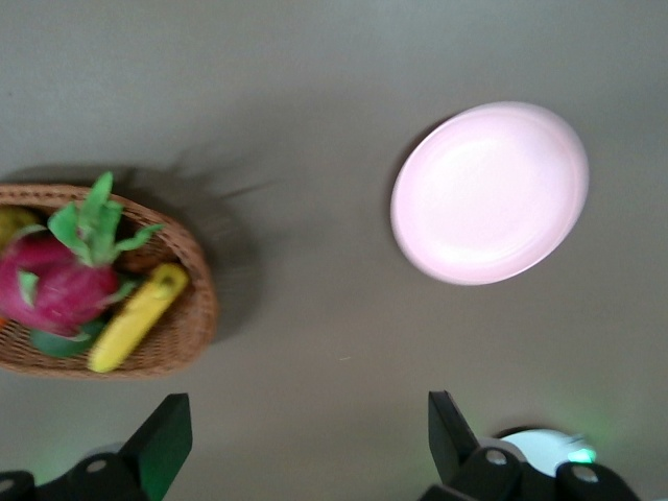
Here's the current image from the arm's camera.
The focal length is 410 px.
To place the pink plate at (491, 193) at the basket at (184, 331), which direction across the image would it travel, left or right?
Left.
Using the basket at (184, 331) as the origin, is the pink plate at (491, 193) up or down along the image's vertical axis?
Up.
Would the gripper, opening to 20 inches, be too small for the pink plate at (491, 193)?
No.
